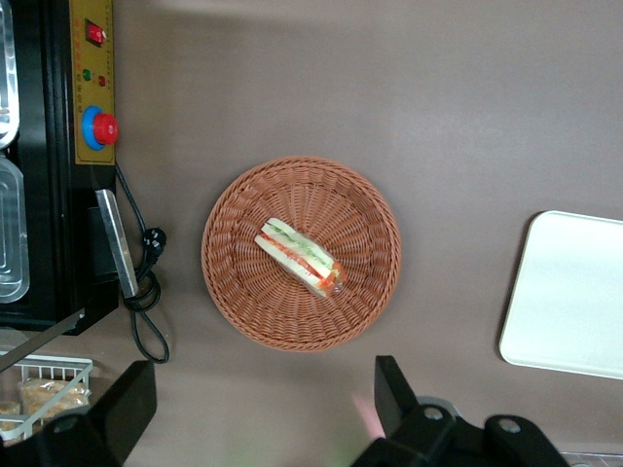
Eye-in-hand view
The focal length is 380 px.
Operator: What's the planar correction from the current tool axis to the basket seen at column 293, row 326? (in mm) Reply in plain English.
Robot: Aligning the claw with the basket seen at column 293, row 326 in the tool frame takes 18 millimetres to the left and 159 millimetres down.
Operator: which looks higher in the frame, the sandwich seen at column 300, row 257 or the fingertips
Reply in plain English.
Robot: The sandwich seen at column 300, row 257 is higher in the frame.
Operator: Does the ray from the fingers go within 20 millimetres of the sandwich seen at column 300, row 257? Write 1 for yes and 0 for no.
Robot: 0
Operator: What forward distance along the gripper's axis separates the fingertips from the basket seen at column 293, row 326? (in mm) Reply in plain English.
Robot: For the fingertips to be even with the basket seen at column 293, row 326, the arm must advance 417 millimetres.
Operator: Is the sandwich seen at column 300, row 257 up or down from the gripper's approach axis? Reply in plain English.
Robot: To aim directly at the sandwich seen at column 300, row 257, the end effector must shift, in its own frame, down.
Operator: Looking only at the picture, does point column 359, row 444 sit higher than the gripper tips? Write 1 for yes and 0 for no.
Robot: 0.
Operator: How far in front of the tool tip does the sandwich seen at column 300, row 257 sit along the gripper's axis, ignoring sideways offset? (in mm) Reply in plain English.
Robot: Measured along the approach axis, the fingertips are short of the sandwich seen at column 300, row 257 by 372 millimetres.
